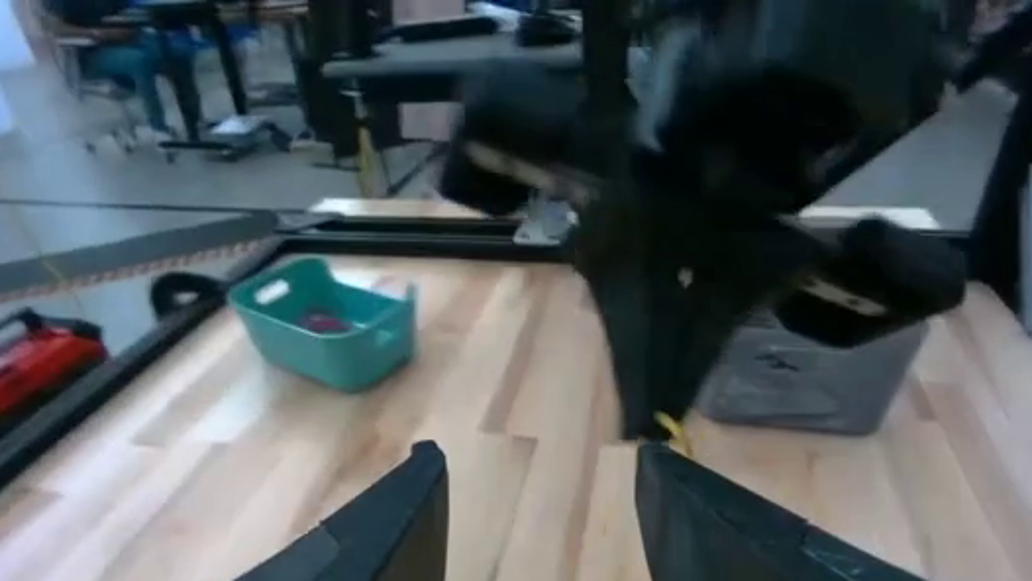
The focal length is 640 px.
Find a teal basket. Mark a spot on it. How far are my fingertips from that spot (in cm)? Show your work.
Where the fingertips would meet: pixel (545, 470), depth ≈ 11.0 cm
Teal basket: pixel (348, 360), depth ≈ 48.7 cm
Ahead = object depth - fingertip depth = 48.7 - 11.0 = 37.7 cm
Right of the fingertips ≈ -11.6 cm
Down from the fingertips ≈ -1.9 cm
Total distance = sqrt(ahead^2 + right^2 + down^2) = sqrt(37.7^2 + (-11.6)^2 + (-1.9)^2) = 39.5 cm
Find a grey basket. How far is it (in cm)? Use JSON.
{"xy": [791, 383], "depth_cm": 41.0}
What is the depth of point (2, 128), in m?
4.612
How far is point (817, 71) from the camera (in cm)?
16.9
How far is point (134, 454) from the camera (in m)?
0.467
